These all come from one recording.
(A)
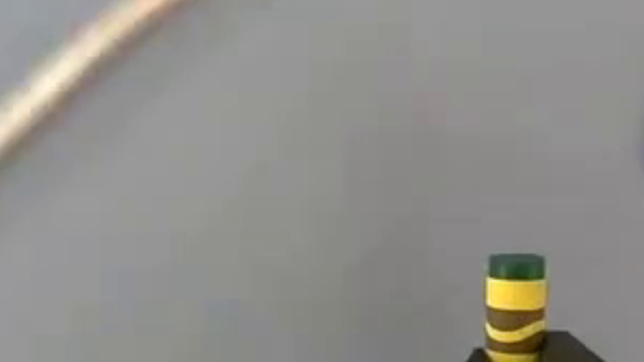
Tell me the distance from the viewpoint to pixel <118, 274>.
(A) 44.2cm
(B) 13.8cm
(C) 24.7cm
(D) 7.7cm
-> (B)
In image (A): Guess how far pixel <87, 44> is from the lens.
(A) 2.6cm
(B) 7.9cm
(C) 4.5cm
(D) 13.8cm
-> (D)
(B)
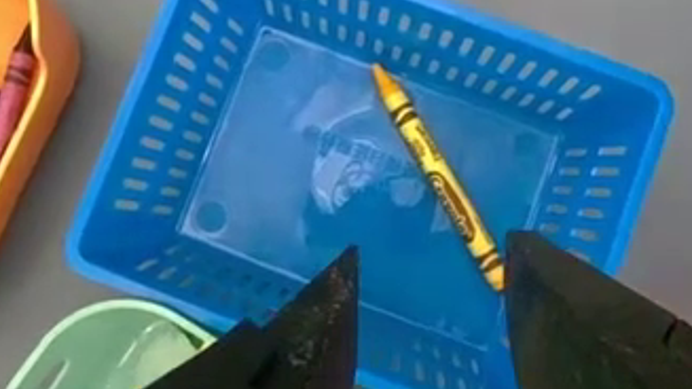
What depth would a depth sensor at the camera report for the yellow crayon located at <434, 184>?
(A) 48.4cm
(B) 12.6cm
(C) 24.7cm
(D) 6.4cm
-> (C)
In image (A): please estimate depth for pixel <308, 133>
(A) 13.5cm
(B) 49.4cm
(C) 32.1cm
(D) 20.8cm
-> (A)
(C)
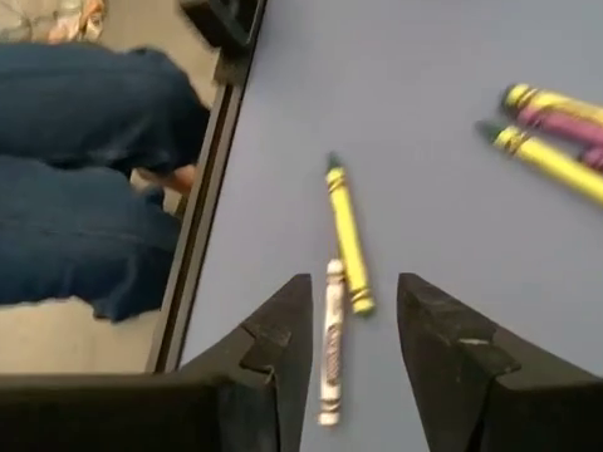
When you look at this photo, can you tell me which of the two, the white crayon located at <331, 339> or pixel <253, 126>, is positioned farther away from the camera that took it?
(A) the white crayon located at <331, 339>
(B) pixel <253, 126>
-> (B)
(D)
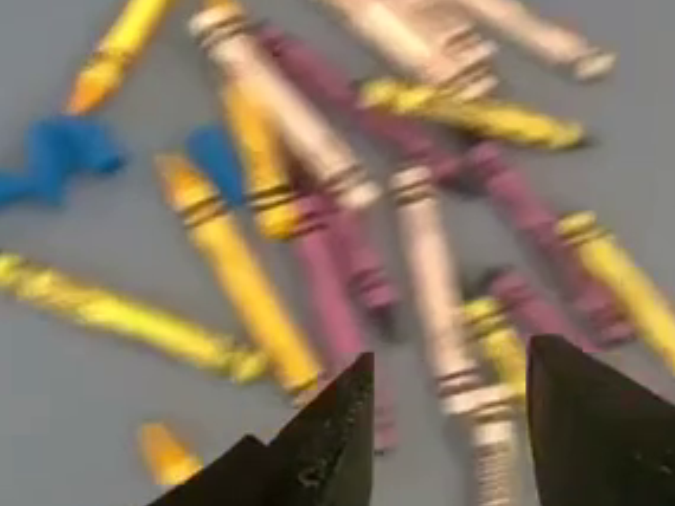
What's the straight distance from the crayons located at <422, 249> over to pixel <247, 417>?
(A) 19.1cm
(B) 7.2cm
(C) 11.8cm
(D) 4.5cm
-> (B)
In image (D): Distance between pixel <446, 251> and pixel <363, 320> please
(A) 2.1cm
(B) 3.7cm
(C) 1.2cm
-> (B)
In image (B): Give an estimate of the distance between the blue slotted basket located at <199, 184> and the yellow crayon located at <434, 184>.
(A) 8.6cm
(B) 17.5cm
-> (A)
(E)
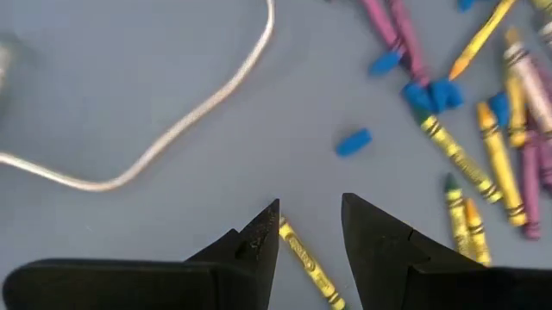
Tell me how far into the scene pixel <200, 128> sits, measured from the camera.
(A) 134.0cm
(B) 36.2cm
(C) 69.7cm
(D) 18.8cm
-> (D)
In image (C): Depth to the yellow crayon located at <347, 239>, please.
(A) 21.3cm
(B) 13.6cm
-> (A)
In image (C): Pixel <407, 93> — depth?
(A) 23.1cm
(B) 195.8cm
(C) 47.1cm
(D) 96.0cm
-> (A)
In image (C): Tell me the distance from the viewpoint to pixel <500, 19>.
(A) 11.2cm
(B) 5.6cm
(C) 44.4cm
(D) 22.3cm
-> (D)
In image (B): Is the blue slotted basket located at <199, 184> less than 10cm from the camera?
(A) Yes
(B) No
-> (B)
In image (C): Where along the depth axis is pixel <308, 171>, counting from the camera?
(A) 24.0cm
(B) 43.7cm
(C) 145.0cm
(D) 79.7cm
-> (A)
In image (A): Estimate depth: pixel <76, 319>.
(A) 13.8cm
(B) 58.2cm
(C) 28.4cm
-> (A)
